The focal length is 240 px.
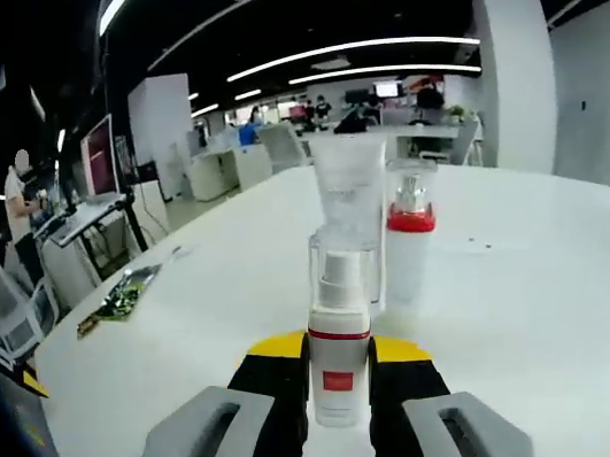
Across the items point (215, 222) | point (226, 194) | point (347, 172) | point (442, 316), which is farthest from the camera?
point (226, 194)

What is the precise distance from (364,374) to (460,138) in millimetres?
2014

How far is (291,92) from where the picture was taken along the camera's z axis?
16.574 feet

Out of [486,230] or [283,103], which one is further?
[283,103]

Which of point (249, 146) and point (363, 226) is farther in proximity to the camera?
point (249, 146)

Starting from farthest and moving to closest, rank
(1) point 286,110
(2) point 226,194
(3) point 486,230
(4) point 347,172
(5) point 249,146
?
(1) point 286,110
(2) point 226,194
(5) point 249,146
(3) point 486,230
(4) point 347,172

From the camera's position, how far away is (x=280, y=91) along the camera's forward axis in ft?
16.97

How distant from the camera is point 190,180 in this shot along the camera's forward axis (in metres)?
3.46

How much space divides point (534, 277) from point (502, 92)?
2448mm

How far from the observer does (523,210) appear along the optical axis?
378 millimetres

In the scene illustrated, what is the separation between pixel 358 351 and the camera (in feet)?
0.31

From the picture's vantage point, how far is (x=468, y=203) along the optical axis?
18.05 inches

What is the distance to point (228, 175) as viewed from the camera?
11.801 ft

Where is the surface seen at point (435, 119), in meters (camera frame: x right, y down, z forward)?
(1.857, -1.595, 2.904)

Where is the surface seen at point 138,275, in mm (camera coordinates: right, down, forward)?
(-344, 94, 406)

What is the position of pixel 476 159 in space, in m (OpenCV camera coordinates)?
(1.718, -0.715, 1.952)

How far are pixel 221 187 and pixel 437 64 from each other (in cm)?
498.5

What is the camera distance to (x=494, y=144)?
1.84 metres

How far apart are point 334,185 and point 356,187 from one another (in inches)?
0.67

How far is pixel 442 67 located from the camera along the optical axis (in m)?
3.74

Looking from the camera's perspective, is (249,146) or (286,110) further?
(286,110)

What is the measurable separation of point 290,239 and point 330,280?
0.36 m

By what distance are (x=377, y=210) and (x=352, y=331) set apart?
0.363ft
